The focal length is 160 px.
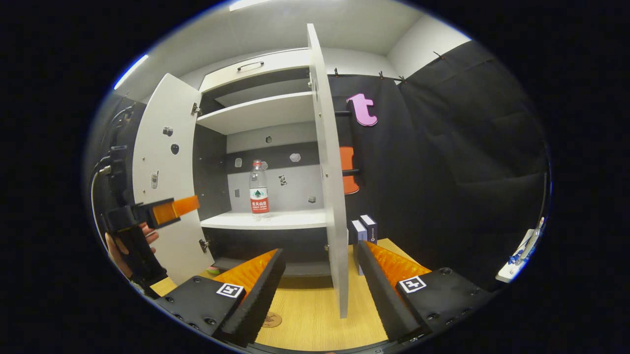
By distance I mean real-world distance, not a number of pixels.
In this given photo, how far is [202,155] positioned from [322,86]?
0.60 metres

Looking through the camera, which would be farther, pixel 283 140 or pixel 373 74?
pixel 373 74

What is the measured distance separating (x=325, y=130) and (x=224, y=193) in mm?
744

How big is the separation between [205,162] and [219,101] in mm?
361

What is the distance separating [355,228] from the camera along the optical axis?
0.64 m

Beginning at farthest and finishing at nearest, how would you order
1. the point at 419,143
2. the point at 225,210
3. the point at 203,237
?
the point at 419,143, the point at 225,210, the point at 203,237

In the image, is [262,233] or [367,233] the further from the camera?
[262,233]

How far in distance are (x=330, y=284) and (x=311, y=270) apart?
0.17 meters

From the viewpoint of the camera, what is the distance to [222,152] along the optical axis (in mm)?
714

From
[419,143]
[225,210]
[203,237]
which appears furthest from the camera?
[419,143]

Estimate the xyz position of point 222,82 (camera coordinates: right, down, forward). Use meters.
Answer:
(-0.386, -0.460, 0.441)

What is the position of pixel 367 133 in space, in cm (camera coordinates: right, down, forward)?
(32.9, -33.6, 91.5)

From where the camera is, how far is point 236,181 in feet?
2.56

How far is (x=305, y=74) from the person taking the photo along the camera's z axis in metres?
0.49

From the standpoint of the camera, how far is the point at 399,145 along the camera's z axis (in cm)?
91.0

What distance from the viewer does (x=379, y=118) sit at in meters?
0.92

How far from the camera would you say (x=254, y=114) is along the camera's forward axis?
21.46 inches

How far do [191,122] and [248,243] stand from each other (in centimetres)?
72.3

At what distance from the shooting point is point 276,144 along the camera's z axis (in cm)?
78.4

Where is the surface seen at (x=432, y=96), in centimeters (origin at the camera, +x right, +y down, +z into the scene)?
(78.3, -64.6, 68.6)

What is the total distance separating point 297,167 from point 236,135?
407 mm

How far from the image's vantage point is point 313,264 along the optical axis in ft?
1.72

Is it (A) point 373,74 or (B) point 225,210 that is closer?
(B) point 225,210
